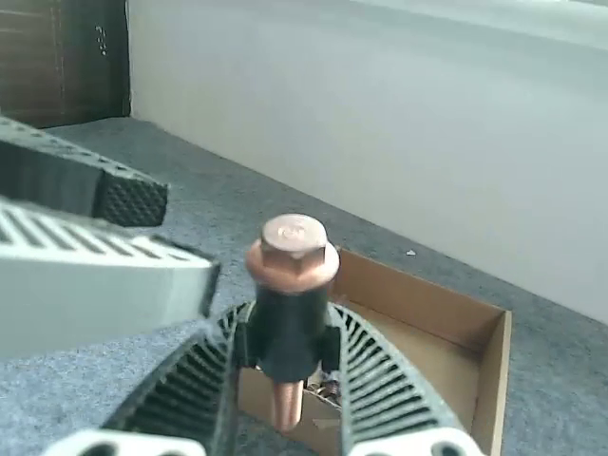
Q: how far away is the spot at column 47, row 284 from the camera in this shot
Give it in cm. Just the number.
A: 6.8
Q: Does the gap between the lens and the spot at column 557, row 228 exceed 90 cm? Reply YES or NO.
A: NO
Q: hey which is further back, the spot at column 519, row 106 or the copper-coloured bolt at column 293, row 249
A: spot at column 519, row 106
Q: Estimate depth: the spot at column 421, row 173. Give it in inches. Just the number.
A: 18.8
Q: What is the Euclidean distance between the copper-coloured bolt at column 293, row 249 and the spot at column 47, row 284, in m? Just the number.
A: 0.046
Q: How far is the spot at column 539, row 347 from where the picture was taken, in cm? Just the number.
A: 37.6
